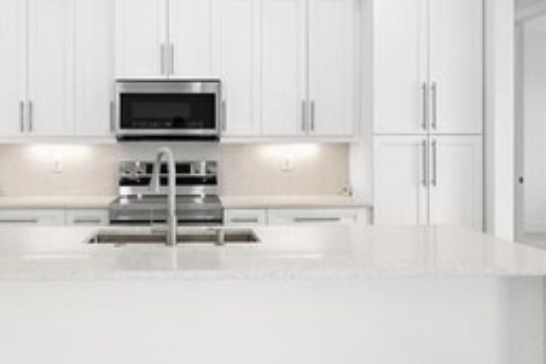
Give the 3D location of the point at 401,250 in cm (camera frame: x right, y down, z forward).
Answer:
(42, 23, 248)

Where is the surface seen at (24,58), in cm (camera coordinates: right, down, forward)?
(-174, -86, 479)

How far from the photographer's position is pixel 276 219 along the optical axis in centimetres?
479

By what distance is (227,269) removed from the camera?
2.10m

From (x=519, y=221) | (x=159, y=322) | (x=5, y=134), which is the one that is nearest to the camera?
(x=159, y=322)

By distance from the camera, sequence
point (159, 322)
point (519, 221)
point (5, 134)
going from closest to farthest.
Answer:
point (159, 322), point (5, 134), point (519, 221)

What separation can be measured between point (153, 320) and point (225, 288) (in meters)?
0.27

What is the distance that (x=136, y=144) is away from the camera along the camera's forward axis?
17.1 ft

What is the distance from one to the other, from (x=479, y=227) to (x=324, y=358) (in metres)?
2.63

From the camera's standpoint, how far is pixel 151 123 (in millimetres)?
4818

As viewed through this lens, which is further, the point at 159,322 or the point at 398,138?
the point at 398,138

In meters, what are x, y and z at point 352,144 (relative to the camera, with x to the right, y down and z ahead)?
(0.57, -0.28, 5.37)

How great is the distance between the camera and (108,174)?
5.26 m

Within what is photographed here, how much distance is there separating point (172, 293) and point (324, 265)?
2.03 ft

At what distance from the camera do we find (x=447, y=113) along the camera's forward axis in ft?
16.1

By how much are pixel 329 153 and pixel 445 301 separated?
2900 millimetres

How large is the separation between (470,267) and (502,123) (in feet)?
9.41

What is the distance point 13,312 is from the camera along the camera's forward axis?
2429 millimetres

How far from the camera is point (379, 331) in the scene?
2.61 m

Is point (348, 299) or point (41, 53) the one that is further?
point (41, 53)

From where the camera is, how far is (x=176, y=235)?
9.51 ft

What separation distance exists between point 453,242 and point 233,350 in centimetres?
88
